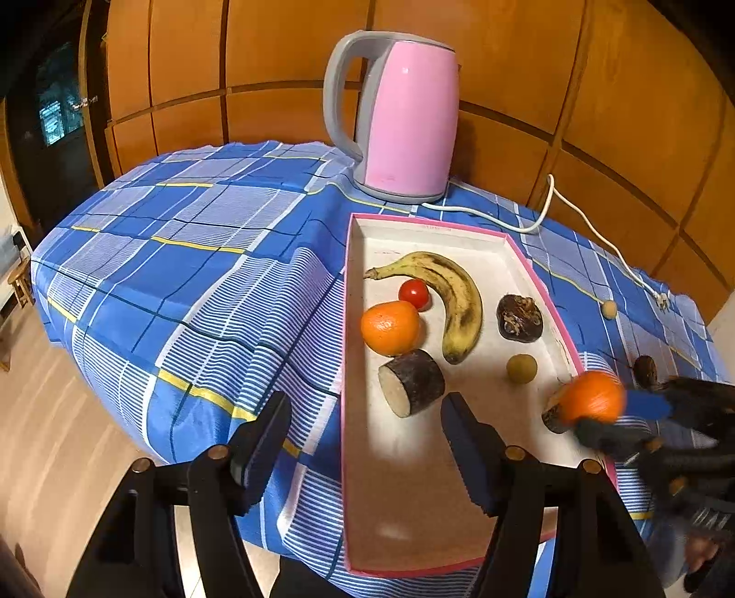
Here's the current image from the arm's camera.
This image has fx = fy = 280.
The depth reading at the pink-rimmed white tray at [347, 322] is 0.19 m.
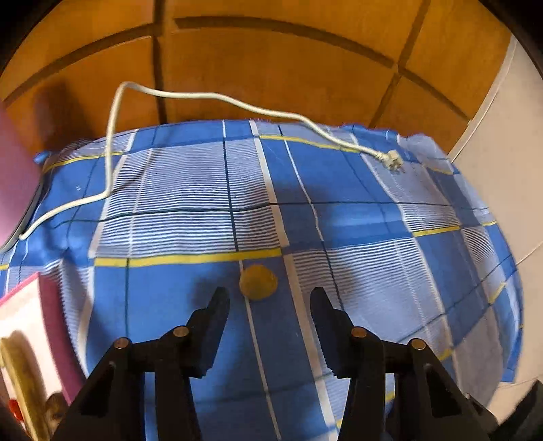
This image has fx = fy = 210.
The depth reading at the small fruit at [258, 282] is 0.14 m.
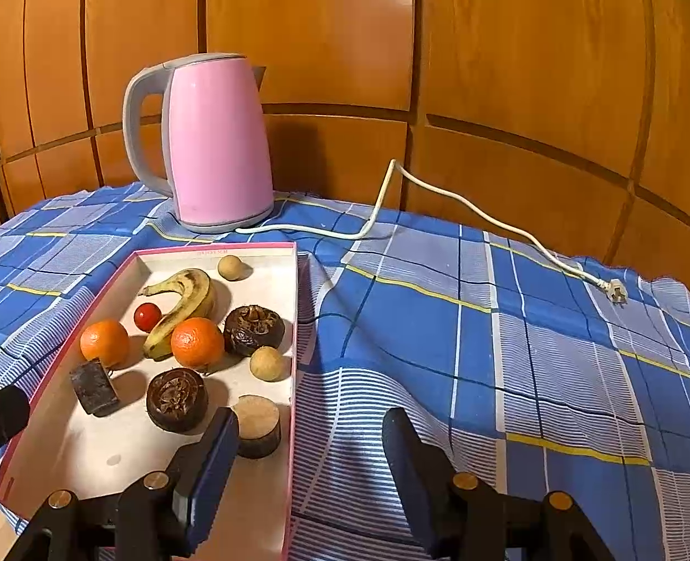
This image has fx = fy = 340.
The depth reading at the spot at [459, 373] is 0.26 m.
